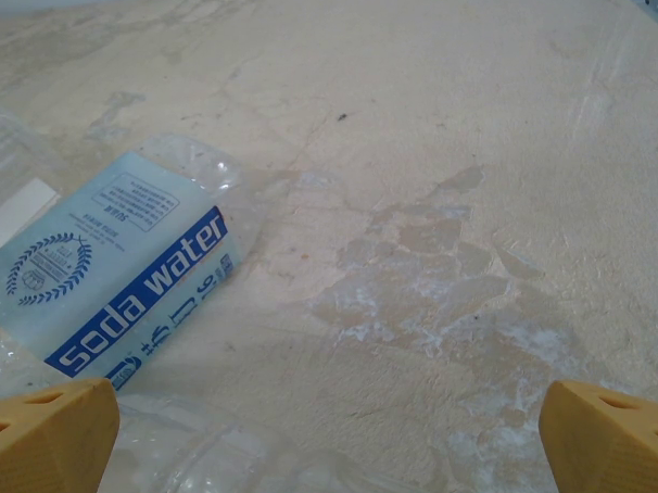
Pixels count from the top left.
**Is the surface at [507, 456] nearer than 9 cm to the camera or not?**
nope

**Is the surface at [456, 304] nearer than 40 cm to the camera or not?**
yep

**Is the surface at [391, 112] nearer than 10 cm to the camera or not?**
nope

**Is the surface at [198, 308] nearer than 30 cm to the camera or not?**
yep

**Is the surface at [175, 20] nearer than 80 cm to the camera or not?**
yep

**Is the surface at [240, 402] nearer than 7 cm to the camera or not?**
nope

